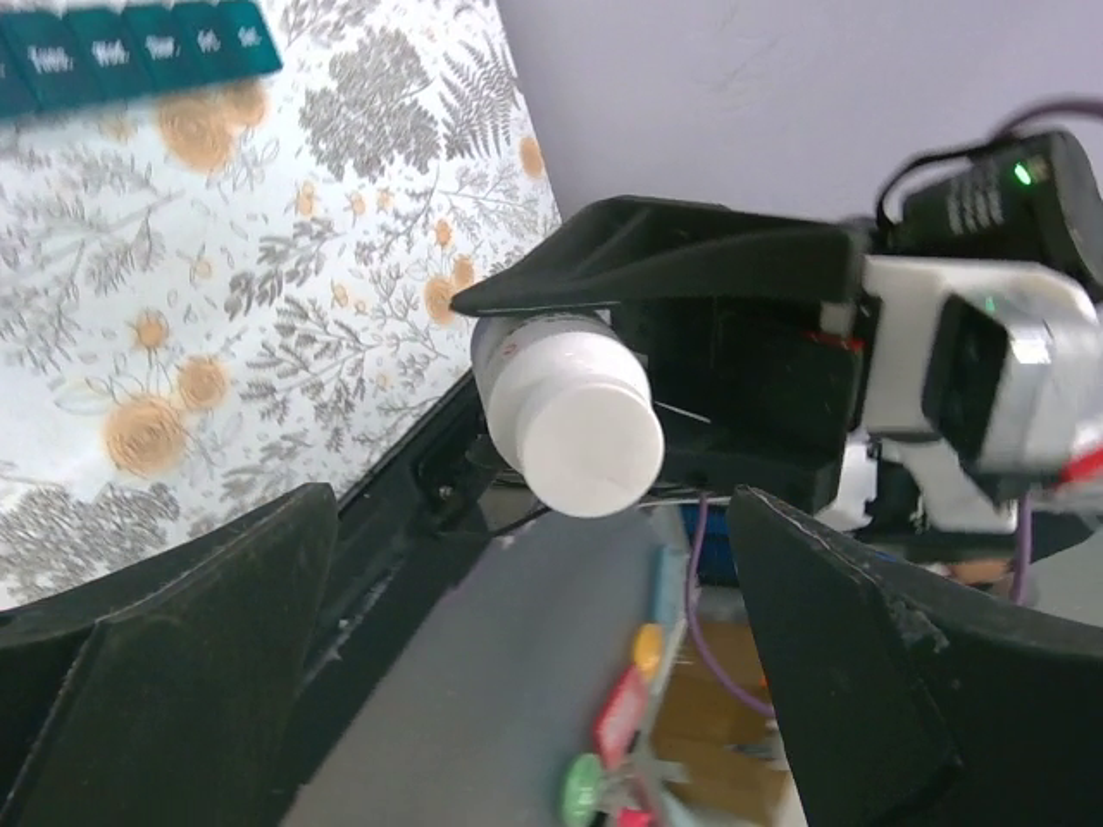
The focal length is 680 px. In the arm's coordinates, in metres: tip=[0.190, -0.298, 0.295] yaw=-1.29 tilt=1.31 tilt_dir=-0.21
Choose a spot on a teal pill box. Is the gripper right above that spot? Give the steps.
Teal pill box: at (130, 49)
Going straight down, the gripper lands: left of the picture
Offset right in the picture ~ 0.026 m
Offset up in the picture ~ 0.216 m
Picture right, in the arm's axes = (cos(yaw), sin(yaw)) = (cos(-1.29), sin(-1.29)) = (0.277, -0.961)
Picture up, in the arm's axes = (-sin(yaw), cos(yaw)) = (0.961, 0.277)
Move = offset right * picture right + offset up * picture up = 0.026 * (0.277, -0.961) + 0.216 * (0.961, 0.277) = (0.215, 0.035) m
Target = tip + move = (0.190, -0.298) + (0.215, 0.035) = (0.405, -0.263) m
Distance to move = sqrt(0.215**2 + 0.035**2) = 0.218 m
Lined up (within 0.02 m)? 0.218 >= 0.02, so no
